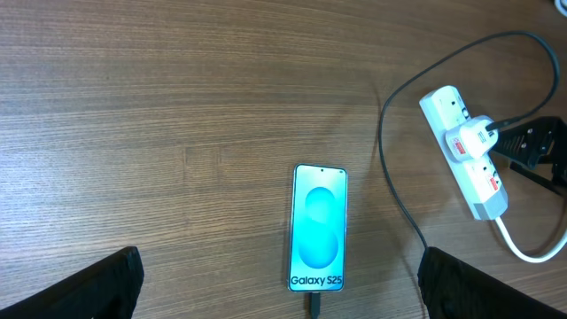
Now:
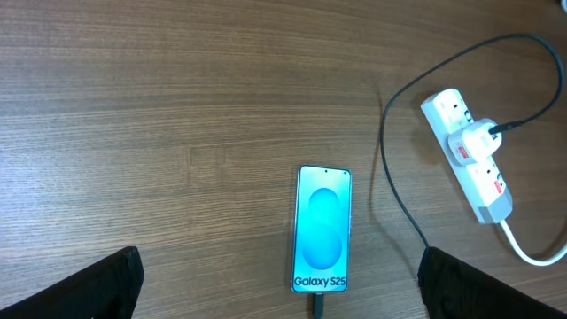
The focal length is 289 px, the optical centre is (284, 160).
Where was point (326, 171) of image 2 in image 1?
[322, 170]
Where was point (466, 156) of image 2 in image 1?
[463, 152]
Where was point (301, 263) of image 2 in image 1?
[298, 262]
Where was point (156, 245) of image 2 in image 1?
[152, 245]
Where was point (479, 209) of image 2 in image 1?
[475, 206]
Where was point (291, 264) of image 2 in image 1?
[287, 263]
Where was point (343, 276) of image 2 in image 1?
[339, 274]
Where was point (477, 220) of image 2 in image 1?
[473, 217]
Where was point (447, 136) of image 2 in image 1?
[445, 132]
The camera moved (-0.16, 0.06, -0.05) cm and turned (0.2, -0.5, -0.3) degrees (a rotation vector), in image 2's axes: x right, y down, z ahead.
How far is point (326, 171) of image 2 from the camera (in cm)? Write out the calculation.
Match in image 1: (322, 170)
Lens distortion: small
Corrected for the turn = (322, 170) rotated by (-0.2, 0.5, 0.3) degrees = (325, 171)
Disparity in x = 325 − 326 = -1 px, too small to triangulate
Depth ≈ 35.2 cm
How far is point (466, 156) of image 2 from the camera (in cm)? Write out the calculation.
Match in image 1: (463, 152)
Lens distortion: small
Corrected for the turn = (463, 152) rotated by (-0.2, 0.5, 0.3) degrees = (467, 154)
Disparity in y = 154 − 156 = -2 px, too small to triangulate
Depth ≈ 38.4 cm
